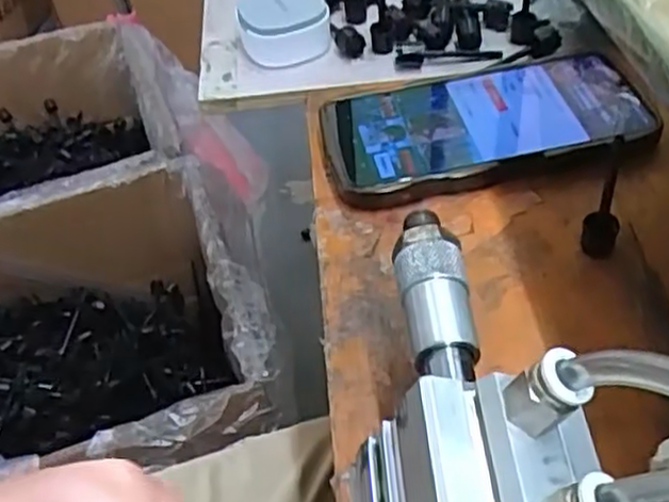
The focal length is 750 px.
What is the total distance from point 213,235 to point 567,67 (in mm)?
399

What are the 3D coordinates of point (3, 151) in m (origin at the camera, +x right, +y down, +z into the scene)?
(-0.432, -0.130, 0.992)

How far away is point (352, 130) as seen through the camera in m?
0.392

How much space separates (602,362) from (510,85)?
0.851 ft

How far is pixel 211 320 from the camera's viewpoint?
920mm

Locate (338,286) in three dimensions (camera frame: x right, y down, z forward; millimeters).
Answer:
(2, 16, 342)

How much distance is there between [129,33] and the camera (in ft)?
3.322

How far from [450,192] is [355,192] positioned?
1.82 inches

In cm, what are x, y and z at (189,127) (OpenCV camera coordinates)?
(-20.4, -17.4, 106.2)

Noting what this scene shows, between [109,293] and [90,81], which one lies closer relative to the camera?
[109,293]

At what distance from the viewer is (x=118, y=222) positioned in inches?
32.27

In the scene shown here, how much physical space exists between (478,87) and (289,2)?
0.133 meters

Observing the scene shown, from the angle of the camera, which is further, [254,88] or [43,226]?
[43,226]

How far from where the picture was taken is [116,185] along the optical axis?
2.603ft

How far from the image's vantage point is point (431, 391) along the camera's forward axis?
19.5 cm

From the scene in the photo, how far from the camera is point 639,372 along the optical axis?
0.160 meters

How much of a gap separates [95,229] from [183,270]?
0.112 meters

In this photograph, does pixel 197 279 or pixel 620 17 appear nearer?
pixel 620 17

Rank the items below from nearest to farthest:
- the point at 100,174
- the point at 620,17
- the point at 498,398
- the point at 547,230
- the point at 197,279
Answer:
1. the point at 498,398
2. the point at 620,17
3. the point at 547,230
4. the point at 100,174
5. the point at 197,279

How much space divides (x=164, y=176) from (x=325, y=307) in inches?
19.78

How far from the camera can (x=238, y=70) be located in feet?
1.541

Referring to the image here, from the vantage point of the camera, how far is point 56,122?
1.055 m

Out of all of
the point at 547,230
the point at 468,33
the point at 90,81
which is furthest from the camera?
the point at 90,81
